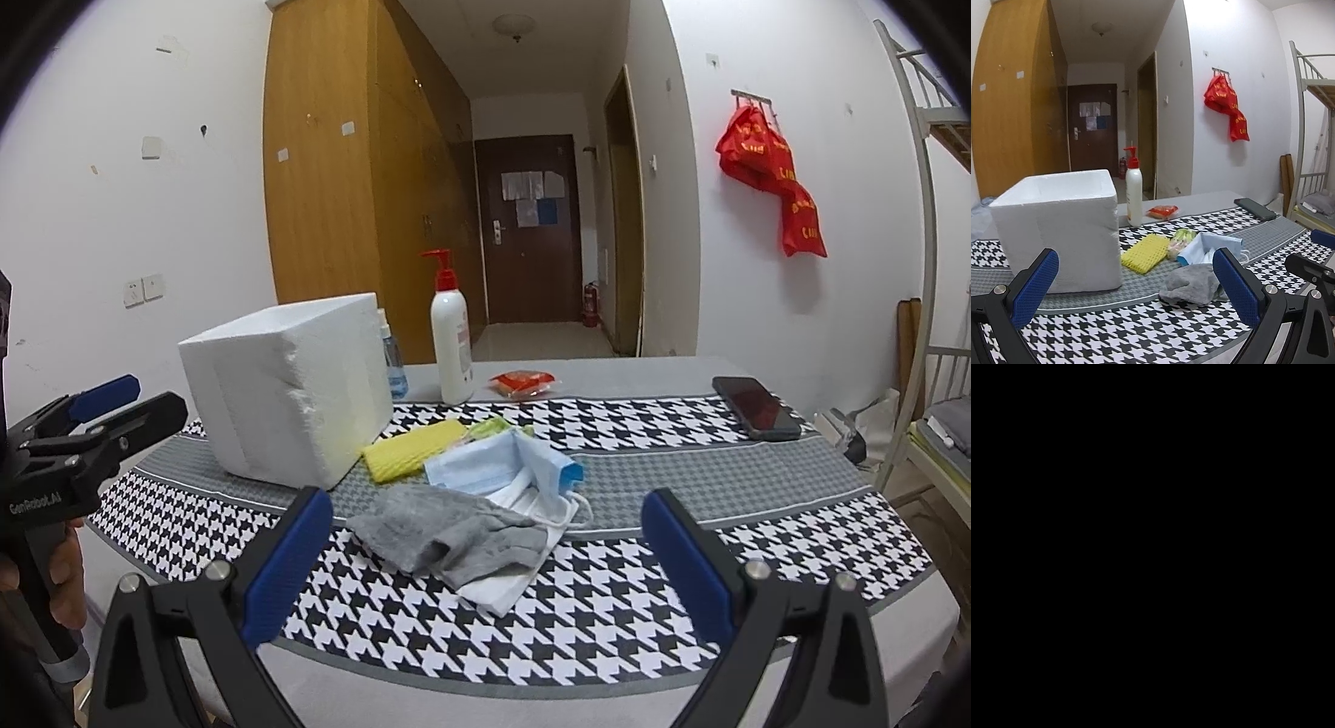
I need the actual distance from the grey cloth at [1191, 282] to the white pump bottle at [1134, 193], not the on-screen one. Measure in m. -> approx. 0.259m
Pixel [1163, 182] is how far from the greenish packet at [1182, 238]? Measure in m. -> approx. 1.803m
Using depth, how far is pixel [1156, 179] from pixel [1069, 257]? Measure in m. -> approx. 2.155m
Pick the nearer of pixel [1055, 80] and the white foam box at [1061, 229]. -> the white foam box at [1061, 229]
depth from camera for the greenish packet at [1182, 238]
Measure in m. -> approx. 0.368m
